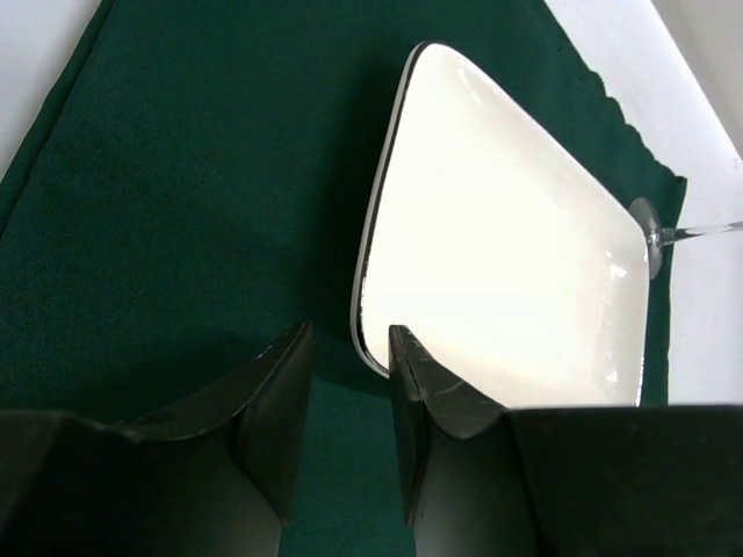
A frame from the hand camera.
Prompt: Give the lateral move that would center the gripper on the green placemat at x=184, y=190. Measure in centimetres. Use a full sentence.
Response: Measured left/right from the fingertips, the green placemat sits 5.9 cm left.

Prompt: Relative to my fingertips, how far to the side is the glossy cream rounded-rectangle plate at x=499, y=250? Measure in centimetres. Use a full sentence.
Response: The off-center distance of the glossy cream rounded-rectangle plate from the gripper centerline is 7.5 cm right.

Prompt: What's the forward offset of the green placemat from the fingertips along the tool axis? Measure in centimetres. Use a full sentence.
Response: The approach depth from the fingertips to the green placemat is about 4.1 cm.

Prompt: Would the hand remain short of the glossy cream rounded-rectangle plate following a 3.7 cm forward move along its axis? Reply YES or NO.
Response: YES

